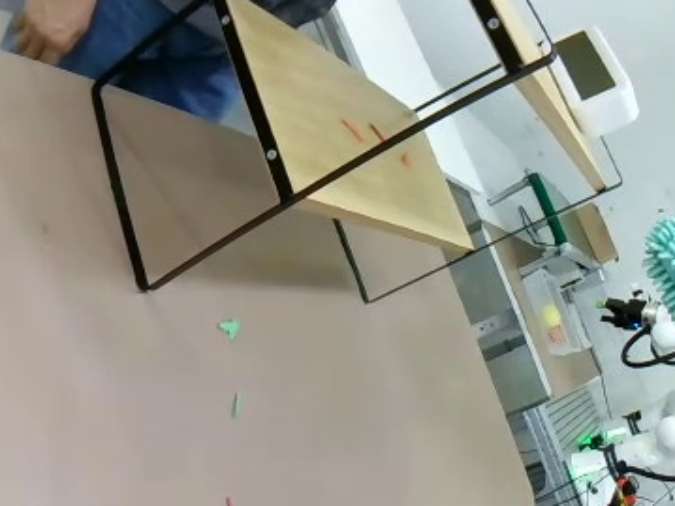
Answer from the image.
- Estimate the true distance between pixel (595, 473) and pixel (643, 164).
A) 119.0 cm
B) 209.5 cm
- B
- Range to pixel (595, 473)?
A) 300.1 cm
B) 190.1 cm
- B
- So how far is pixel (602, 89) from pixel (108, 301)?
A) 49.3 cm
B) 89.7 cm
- A
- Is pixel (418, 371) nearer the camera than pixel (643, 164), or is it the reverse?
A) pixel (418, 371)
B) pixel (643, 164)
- A
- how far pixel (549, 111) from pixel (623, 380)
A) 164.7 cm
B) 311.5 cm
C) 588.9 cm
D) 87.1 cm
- B
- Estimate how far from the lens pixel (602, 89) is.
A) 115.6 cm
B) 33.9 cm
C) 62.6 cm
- C
